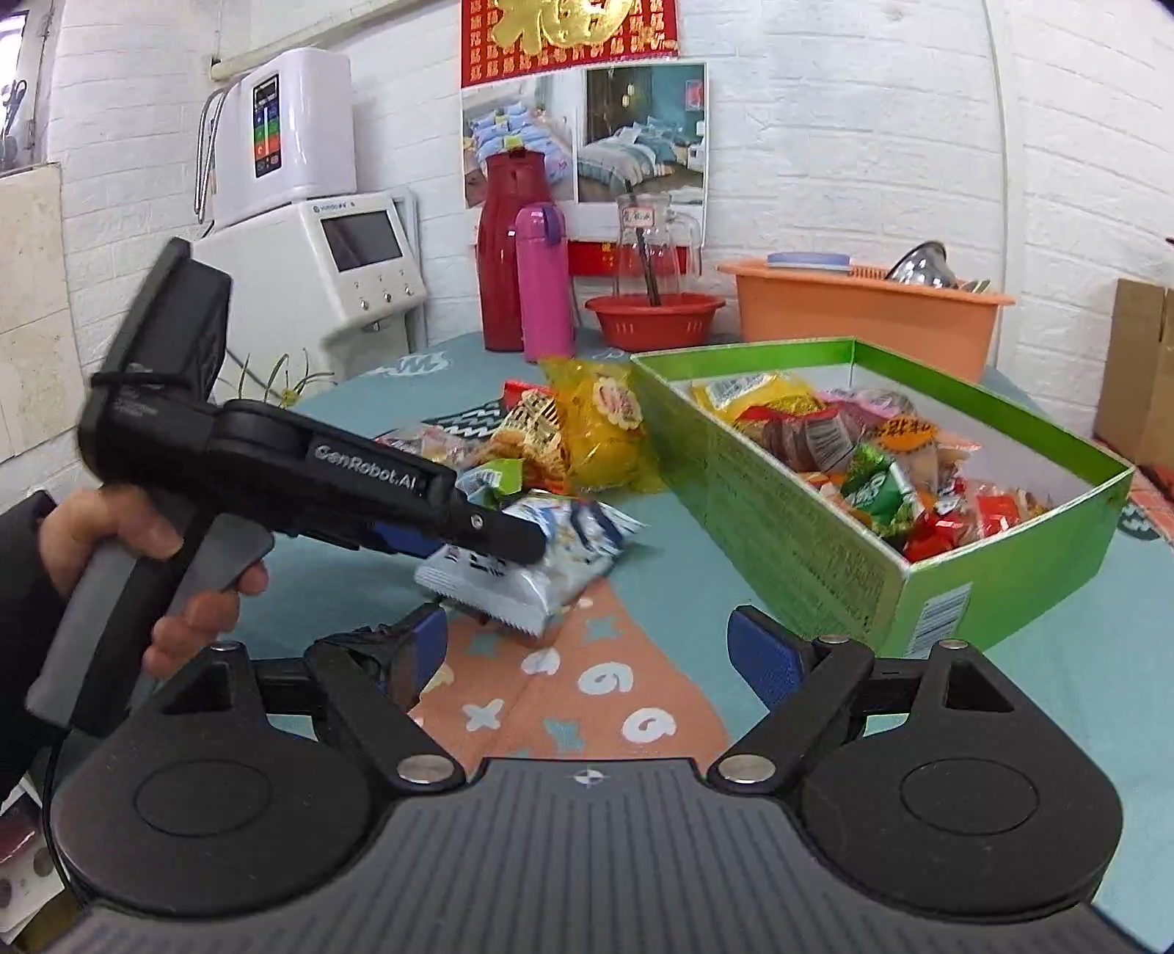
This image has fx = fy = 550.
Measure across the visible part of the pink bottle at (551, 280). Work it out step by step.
True span ≈ 6.2 cm
Opposite edges: (519, 283), (570, 279)
Span in pixels = sqrt((570 - 519)^2 + (283 - 279)^2) = 51 px
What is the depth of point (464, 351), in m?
0.778
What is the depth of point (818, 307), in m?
0.482
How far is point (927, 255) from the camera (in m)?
0.439
